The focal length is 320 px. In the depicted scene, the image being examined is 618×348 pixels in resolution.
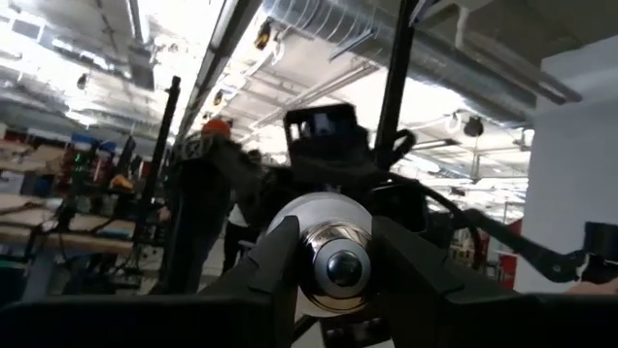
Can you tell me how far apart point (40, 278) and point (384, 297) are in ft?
6.846

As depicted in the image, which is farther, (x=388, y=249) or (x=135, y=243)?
(x=135, y=243)

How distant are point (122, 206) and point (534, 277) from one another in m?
3.847

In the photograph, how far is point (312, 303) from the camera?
0.286 ft

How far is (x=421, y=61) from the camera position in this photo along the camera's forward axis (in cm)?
296.1

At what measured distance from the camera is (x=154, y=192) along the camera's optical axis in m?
2.029

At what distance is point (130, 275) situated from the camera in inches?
114.75

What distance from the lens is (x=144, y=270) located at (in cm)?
305.4

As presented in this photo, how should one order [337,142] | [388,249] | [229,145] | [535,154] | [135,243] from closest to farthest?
[388,249]
[337,142]
[229,145]
[135,243]
[535,154]

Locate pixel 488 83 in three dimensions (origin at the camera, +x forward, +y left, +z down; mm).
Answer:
(3156, -1818, -921)

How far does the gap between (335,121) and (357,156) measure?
0.031 m

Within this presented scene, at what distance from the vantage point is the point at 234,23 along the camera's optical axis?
7.498 feet

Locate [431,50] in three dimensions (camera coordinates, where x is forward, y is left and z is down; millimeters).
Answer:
(2837, -1116, -1124)

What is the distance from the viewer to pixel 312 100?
14.196 ft

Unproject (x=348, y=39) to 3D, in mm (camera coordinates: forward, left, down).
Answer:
(2768, -347, -1185)

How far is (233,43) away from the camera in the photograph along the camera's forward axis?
2534mm

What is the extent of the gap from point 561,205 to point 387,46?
2226 mm

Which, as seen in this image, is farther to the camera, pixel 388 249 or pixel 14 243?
pixel 14 243

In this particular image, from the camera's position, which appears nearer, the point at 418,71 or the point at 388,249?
the point at 388,249

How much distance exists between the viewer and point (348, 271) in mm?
83

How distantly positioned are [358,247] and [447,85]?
358.0 centimetres

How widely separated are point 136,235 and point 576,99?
3.981 m

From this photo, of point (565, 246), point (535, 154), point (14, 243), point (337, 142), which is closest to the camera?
point (337, 142)
